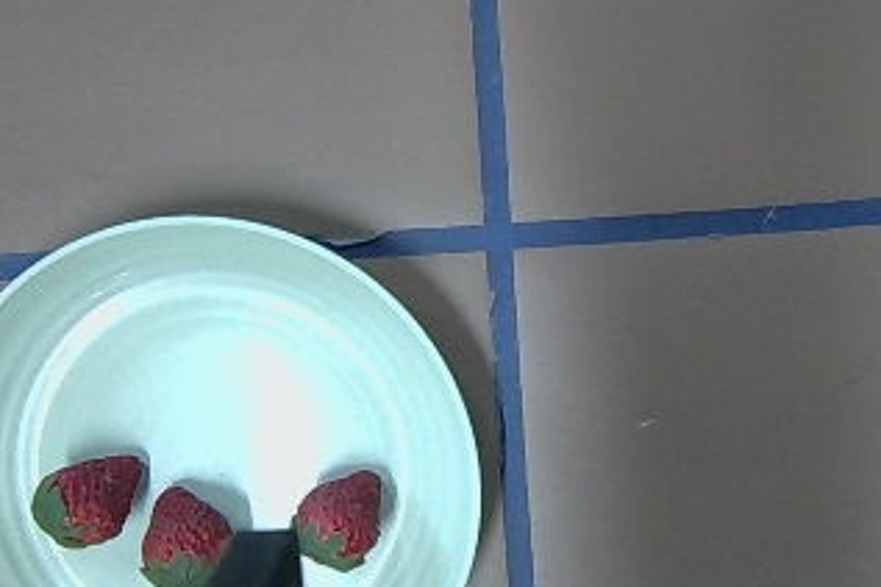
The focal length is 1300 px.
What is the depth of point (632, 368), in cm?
47.7
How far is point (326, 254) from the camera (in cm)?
44.7
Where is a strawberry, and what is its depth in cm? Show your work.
Pixel: (84, 499)
Endpoints: (81, 462), (104, 542)
Span in the image = √((104 − 81)² + (542 − 462)²) = 83 px
Actual span ≈ 2.9 cm
Distance from the camera = focal length × actual span / span in the image = 1300 × 2.9 / 83 = 45.4 cm
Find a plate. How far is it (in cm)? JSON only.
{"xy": [226, 349], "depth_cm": 47.3}
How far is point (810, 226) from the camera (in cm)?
47.1
